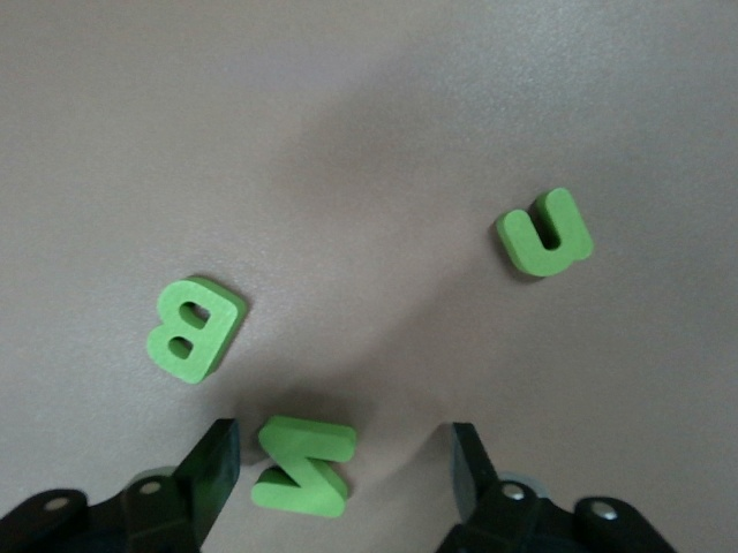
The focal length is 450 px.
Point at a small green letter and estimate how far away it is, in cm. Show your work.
Pixel: (188, 346)
Edges: (167, 370), (215, 283)
Apparent size = √((215 − 167)² + (370 − 283)²) = 99 px
Physical size ≈ 3.2 cm
Distance from the camera = focal length × physical size ÷ apparent size = 450 × 3.2 ÷ 99 = 14.5 cm
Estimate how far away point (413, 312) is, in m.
0.150
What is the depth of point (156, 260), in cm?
14.8
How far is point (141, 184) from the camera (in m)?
0.145
